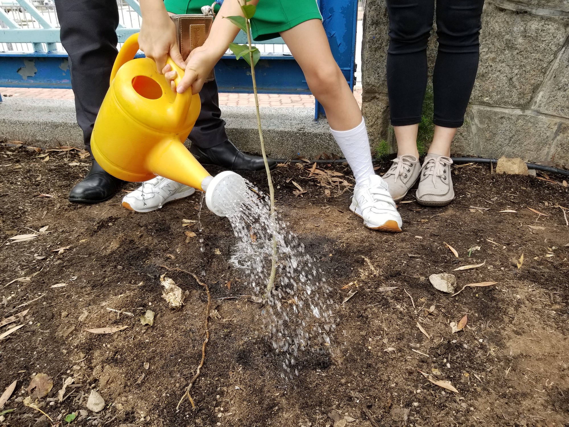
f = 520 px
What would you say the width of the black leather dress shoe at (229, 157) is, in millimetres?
approximately 95 millimetres
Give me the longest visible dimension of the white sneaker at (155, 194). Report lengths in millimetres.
approximately 240 millimetres
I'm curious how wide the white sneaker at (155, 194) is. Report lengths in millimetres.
approximately 100 millimetres
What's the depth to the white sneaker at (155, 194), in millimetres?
approximately 1688 millimetres
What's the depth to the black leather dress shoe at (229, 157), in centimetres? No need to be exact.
approximately 192 centimetres
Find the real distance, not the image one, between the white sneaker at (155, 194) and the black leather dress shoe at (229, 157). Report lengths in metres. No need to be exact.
approximately 0.35 metres
